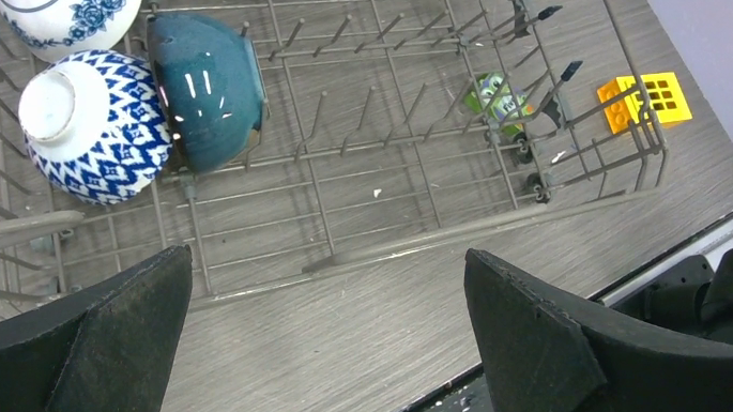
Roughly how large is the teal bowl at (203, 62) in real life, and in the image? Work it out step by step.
True size ≈ 10.6 cm
Edges: (192, 14), (228, 161)
Size in pixels = √((228 - 192)² + (161 - 14)²) = 151 px
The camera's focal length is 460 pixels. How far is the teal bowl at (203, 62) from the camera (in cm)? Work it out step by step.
Depth = focal length × true size / size in pixels = 460 × 10.6 / 151 = 32.3 cm
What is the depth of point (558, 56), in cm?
57.9
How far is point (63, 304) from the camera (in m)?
0.093
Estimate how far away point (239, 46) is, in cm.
32.8
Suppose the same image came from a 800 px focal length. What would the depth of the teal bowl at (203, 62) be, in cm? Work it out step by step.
Depth = focal length × true size / size in pixels = 800 × 10.6 / 151 = 56.2 cm
